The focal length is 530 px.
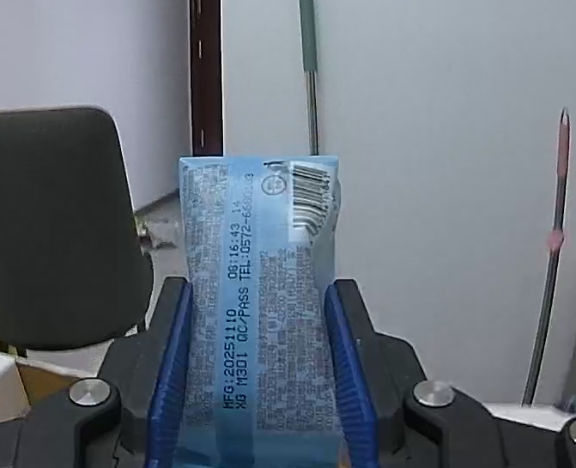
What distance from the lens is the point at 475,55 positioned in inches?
44.57

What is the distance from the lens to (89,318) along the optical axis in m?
1.09

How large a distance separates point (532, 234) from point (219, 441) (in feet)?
4.19

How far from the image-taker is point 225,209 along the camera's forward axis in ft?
0.39

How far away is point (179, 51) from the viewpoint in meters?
3.90

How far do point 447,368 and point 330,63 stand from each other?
2.835ft

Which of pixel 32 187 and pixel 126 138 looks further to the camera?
pixel 126 138

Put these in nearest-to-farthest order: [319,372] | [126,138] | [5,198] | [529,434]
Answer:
[529,434]
[319,372]
[5,198]
[126,138]

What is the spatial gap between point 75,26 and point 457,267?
92.92 inches

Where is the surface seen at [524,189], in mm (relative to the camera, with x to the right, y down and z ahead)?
(576, -93, 1194)

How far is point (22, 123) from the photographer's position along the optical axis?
0.88m

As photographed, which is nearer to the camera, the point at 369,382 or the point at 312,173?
the point at 369,382

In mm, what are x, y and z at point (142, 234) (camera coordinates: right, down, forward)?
(-850, 16, 3013)

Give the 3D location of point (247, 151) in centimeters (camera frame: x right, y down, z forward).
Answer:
(-10.2, -20.9, 132.6)

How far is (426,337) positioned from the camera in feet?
4.46

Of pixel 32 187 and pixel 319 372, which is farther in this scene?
pixel 32 187

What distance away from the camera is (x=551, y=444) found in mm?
77

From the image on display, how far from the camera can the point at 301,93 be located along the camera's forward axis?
1254 millimetres

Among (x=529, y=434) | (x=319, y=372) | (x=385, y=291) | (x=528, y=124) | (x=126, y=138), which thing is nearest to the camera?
(x=529, y=434)

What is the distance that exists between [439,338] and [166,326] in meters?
1.35

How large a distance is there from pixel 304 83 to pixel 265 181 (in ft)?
3.87

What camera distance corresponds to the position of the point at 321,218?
0.12 m

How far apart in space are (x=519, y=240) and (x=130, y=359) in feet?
4.23
